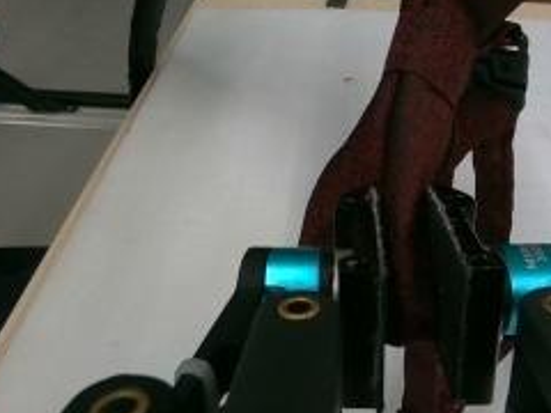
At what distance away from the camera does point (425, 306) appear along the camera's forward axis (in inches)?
3.62

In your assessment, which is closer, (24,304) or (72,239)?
(24,304)

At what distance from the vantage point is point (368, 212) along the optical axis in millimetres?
88

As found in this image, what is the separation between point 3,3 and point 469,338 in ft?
7.746

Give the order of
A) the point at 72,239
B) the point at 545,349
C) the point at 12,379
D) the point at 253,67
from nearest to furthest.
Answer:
the point at 545,349 < the point at 12,379 < the point at 72,239 < the point at 253,67

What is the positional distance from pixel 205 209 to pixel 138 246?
0.040m

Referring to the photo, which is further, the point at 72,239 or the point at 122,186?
the point at 122,186

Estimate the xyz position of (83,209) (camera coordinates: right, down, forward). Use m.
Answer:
(-0.105, 0.002, 0.296)

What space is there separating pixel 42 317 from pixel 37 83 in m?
1.528

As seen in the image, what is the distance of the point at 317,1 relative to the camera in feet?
1.636

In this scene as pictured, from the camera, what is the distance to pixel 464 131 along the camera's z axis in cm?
13.6

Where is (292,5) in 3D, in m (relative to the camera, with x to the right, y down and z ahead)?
(0.018, -0.196, 0.491)

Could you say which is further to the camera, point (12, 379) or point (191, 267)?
point (191, 267)

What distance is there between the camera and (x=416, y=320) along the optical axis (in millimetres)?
92

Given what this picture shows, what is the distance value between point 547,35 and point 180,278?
394mm

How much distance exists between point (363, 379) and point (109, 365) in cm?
16.9

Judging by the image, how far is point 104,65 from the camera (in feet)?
5.450

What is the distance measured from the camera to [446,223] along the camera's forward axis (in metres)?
0.083

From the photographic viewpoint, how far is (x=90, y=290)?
9.91 inches

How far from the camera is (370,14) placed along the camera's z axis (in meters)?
0.471

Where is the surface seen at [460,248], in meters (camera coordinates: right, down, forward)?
(0.030, 0.007, 0.077)

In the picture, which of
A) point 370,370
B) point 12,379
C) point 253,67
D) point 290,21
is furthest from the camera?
point 290,21

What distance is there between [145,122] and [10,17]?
1.913 metres
